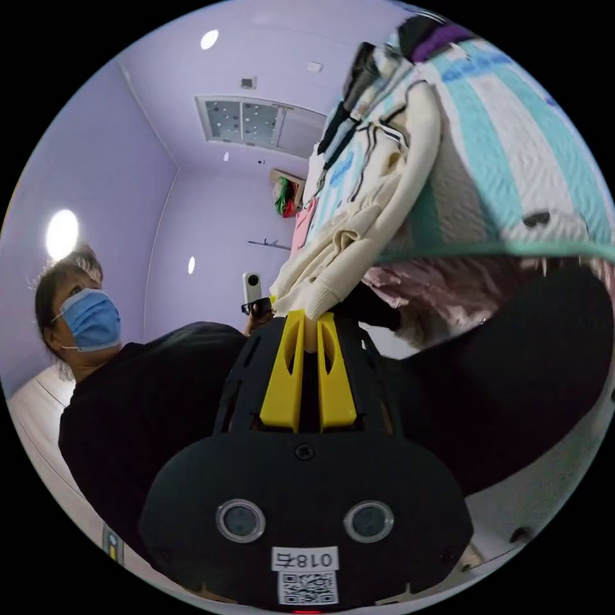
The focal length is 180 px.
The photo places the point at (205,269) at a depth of 2.77 meters.
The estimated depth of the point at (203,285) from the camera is 2.81 meters.
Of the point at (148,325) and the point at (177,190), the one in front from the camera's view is the point at (177,190).
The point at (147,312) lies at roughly 2.68 meters from the camera.
